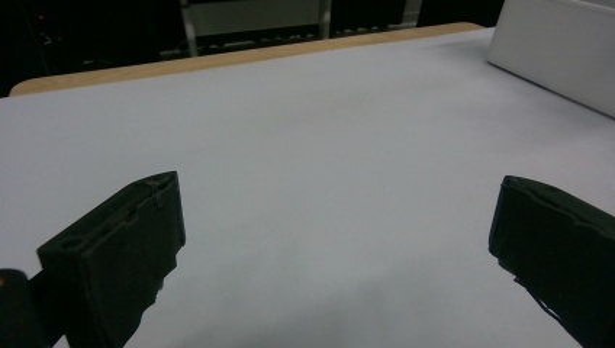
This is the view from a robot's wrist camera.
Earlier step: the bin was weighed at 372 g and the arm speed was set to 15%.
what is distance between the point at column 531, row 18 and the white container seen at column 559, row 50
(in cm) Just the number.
5.0

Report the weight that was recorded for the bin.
372 g

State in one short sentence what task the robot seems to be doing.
The gripper is open with nothing between its fingers, so no specific task is clear.

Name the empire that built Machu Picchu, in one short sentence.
Machu Picchu was built by the Inca Empire.

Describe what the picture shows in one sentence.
Two dark gripper fingers are spread apart over a white surface with a wood-coloured edge, and part of a pale box-like object is at the upper right.

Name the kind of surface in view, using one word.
Table

